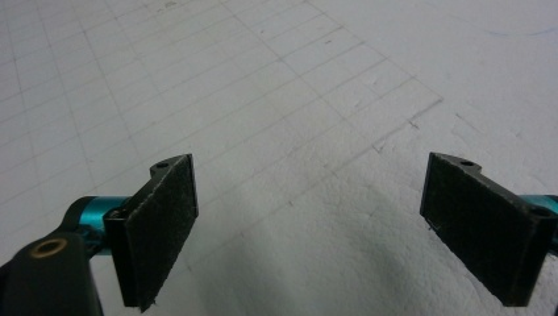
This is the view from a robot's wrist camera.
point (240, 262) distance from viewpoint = 11.0 centimeters.
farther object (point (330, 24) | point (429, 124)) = Point (330, 24).
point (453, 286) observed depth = 9.9 centimeters.
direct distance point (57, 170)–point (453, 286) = 18.1 centimeters.
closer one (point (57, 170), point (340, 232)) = Point (340, 232).
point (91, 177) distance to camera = 13.8 centimeters.
